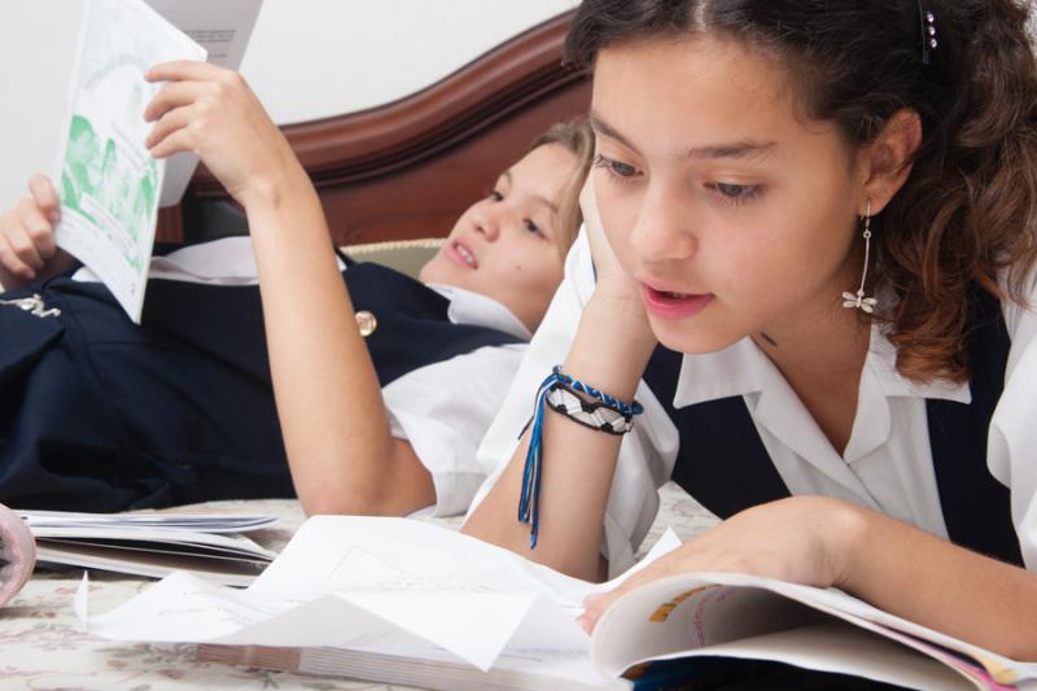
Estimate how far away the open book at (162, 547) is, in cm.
116.8
